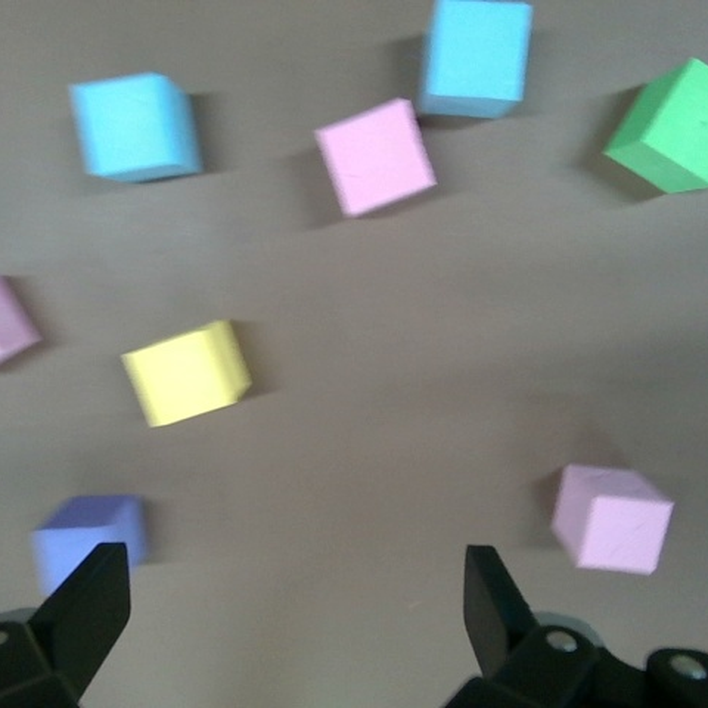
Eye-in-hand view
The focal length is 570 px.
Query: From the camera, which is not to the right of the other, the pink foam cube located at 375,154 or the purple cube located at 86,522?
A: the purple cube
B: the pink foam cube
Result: A
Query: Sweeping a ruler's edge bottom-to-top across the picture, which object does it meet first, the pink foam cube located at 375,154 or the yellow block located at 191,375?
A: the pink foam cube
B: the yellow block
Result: B
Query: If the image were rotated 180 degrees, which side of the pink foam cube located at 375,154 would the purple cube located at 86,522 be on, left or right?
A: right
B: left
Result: A
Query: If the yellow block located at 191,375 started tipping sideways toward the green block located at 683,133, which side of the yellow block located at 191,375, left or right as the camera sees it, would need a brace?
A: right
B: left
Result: A
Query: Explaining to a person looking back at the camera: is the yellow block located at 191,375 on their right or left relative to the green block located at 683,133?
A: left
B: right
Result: B
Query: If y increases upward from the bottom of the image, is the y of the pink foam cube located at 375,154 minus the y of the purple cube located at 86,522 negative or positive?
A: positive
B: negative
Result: A
